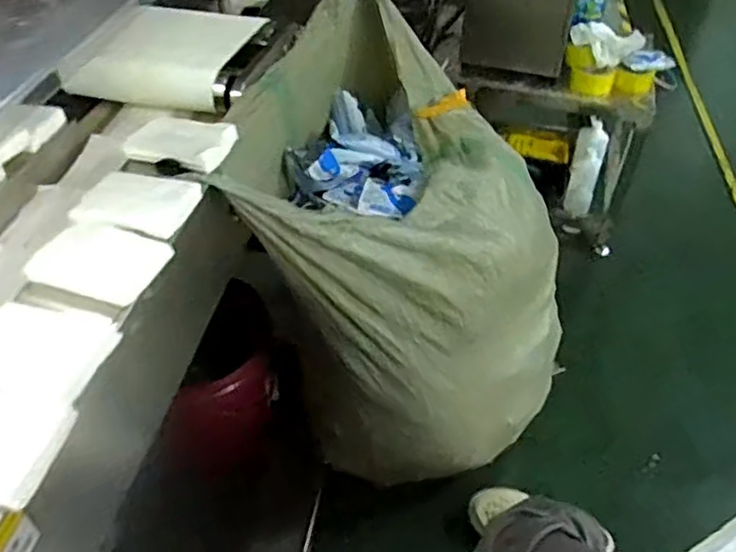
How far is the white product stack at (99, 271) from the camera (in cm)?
57.6
